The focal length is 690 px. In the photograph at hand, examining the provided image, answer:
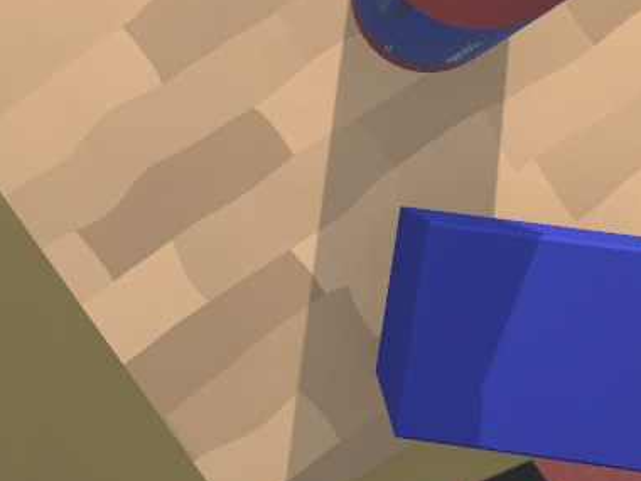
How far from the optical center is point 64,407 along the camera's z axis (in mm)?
260

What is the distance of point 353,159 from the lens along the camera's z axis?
251 mm

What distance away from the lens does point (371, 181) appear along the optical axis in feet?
0.825

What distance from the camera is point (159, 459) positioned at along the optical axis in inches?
10.36

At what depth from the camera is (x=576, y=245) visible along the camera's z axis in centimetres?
19.0

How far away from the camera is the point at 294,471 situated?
0.264 m
